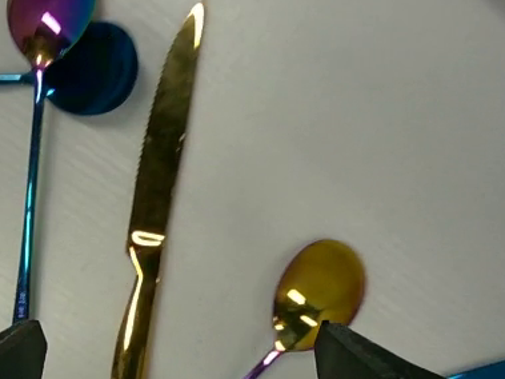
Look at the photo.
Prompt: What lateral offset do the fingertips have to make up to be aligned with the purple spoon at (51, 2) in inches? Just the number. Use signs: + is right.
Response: -2

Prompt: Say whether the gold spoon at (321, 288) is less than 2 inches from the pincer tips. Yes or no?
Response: No

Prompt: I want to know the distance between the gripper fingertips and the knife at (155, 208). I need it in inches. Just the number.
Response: 4

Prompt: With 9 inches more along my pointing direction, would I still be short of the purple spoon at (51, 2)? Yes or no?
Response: No

